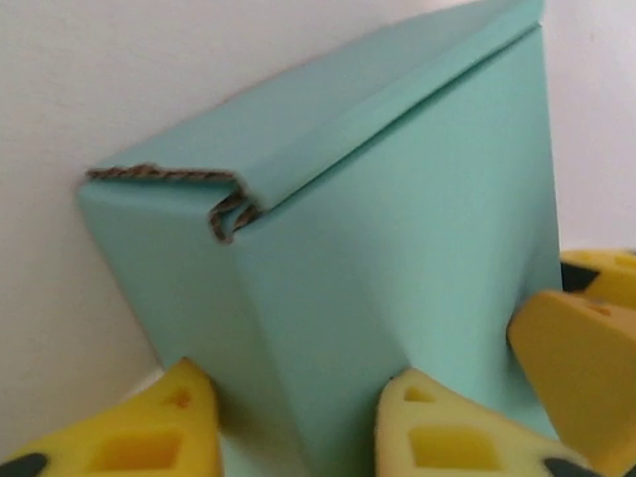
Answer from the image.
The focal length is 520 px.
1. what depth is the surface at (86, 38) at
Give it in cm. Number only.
8.2
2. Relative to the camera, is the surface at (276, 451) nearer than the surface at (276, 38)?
yes
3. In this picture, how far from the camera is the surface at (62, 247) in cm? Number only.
8.4
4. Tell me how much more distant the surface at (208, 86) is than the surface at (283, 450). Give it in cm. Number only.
2.2
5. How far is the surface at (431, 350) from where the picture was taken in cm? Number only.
10.2
